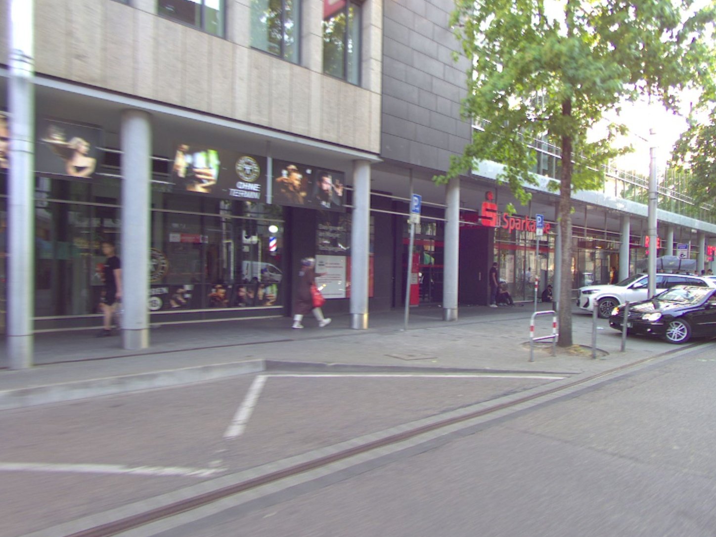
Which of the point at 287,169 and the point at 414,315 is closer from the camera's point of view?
the point at 287,169

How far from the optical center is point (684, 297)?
1343 cm

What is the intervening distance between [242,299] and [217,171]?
4.59 m

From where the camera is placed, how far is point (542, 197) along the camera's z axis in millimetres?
18269

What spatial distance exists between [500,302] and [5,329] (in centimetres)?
1691

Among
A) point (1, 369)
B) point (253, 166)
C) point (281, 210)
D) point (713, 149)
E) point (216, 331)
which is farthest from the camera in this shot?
point (713, 149)

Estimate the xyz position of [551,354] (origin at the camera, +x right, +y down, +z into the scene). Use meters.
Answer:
(3.62, 1.55, 9.18)

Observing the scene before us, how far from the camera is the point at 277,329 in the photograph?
10.8m

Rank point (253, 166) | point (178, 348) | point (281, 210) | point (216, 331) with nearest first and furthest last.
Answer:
point (178, 348)
point (253, 166)
point (216, 331)
point (281, 210)

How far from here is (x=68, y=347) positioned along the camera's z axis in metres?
7.91

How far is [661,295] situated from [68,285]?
565 inches

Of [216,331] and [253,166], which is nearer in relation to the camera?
[253,166]

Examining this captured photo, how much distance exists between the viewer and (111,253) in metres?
9.48

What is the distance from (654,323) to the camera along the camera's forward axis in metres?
11.7

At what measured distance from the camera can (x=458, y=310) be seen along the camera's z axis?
1670 centimetres

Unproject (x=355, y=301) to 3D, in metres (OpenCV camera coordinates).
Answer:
(-0.07, 0.74, 11.54)

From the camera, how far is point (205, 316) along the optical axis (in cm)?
1233

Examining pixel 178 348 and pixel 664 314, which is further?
pixel 664 314

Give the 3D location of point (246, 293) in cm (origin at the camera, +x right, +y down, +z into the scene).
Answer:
(-299, 65, 1308)

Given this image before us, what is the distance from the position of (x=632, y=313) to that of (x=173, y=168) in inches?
432

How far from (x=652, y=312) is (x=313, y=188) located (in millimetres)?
8655

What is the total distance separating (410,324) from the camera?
40.9 feet

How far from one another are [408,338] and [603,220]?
1920 centimetres
